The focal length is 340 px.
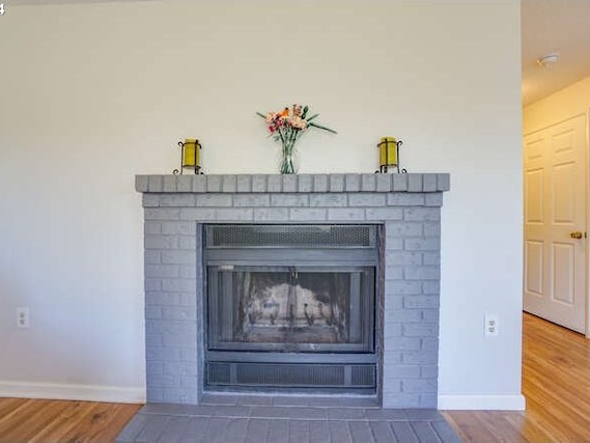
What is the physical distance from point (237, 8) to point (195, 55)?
355mm

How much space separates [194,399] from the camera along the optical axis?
181 centimetres

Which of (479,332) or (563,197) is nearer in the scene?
(479,332)

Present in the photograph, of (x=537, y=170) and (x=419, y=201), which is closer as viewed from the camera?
(x=419, y=201)

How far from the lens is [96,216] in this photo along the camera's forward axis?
1912mm

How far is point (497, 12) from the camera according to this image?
1.88 metres

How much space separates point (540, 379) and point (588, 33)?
2.32 m

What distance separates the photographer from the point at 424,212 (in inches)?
70.3

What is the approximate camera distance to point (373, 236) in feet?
6.09

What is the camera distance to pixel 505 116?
1.88 m

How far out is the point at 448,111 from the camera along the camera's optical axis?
1884 mm

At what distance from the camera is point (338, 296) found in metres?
1.95

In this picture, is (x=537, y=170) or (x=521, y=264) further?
(x=537, y=170)

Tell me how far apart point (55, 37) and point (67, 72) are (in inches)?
8.3

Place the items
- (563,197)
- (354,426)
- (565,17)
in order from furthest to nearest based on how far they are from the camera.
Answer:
(563,197), (565,17), (354,426)

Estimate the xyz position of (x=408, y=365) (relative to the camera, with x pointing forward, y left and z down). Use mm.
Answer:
(1813, -597, 764)

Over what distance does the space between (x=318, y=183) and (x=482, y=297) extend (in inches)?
43.6

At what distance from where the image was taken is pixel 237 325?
195 cm

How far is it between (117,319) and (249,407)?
0.89 metres

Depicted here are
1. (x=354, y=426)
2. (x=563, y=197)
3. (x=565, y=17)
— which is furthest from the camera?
(x=563, y=197)

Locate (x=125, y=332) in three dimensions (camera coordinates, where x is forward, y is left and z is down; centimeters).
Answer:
(192, 97, 63)

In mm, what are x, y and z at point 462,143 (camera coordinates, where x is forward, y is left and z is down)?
(1885, -920, -427)

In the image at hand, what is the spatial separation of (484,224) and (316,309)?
1043 mm
